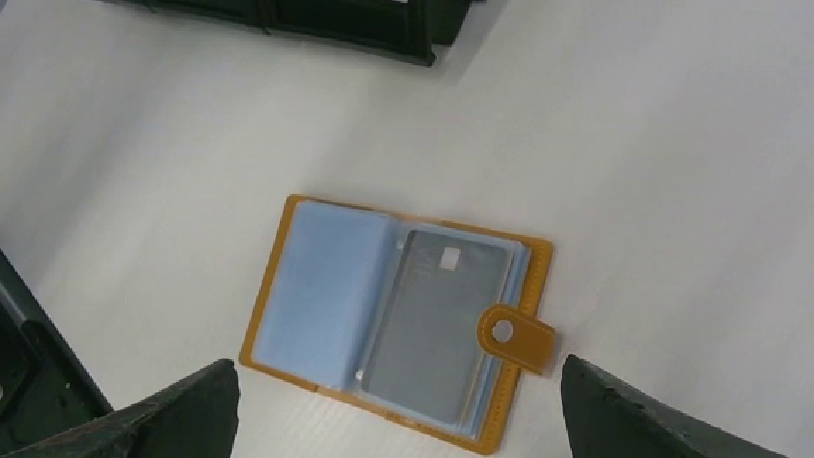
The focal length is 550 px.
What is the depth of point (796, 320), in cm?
21.3
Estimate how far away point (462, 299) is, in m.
0.263
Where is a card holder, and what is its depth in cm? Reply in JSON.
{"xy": [369, 319], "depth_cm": 28.4}
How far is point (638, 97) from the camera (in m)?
0.257
